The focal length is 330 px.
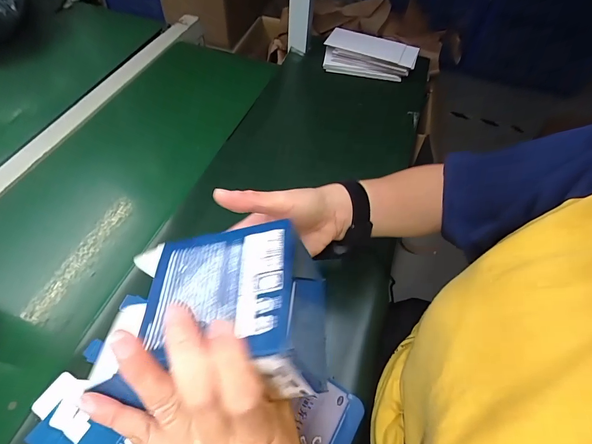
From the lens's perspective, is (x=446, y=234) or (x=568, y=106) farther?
(x=568, y=106)

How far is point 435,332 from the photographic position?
27.2 centimetres

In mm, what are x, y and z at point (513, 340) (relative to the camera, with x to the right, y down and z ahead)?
(141, 77, 218)

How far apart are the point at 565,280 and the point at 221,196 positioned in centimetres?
23.4

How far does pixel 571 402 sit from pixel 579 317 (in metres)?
0.047

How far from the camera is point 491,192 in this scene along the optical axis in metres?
0.307

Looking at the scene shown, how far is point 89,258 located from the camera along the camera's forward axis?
433 mm

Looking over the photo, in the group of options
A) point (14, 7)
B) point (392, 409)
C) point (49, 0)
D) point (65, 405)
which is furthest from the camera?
point (49, 0)

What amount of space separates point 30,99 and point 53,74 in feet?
0.284

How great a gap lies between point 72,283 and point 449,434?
434 mm

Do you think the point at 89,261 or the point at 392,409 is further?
the point at 89,261

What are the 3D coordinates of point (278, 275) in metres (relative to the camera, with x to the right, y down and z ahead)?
(-0.010, 0.030, 0.184)

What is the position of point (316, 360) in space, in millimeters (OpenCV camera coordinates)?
(13, 90, 217)

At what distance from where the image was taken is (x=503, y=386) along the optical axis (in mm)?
211

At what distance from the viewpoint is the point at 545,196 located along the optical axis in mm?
247

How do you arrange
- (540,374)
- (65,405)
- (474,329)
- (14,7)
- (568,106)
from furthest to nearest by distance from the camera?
(568,106), (14,7), (65,405), (474,329), (540,374)

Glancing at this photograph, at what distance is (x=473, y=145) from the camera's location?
164.6 centimetres

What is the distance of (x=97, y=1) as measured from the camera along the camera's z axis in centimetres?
80.5

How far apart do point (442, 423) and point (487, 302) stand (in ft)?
0.292

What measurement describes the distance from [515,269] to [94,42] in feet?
3.345

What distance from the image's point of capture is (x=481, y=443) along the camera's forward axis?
0.204 meters

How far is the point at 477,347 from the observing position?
0.770 feet

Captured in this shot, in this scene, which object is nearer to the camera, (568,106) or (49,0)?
(49,0)
